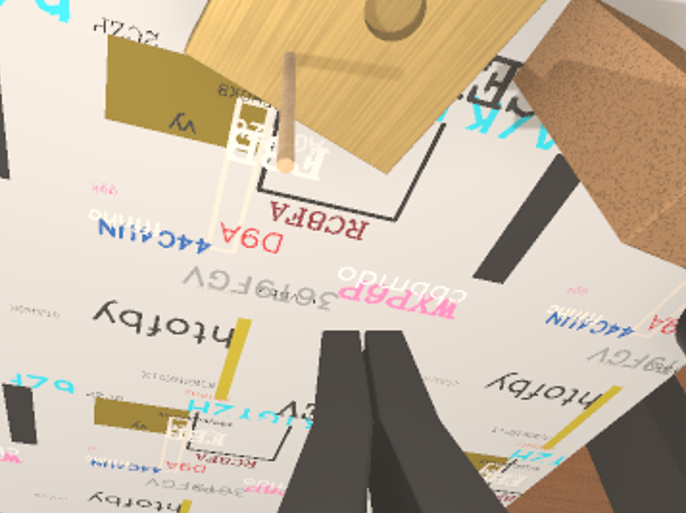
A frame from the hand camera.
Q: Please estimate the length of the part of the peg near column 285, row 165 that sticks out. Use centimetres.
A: 6.5
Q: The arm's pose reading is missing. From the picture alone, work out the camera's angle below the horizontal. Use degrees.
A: 47
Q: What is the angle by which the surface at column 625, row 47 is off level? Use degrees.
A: 90
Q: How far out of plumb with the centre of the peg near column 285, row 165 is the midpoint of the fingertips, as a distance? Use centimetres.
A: 1.9
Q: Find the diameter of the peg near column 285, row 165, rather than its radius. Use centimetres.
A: 0.4
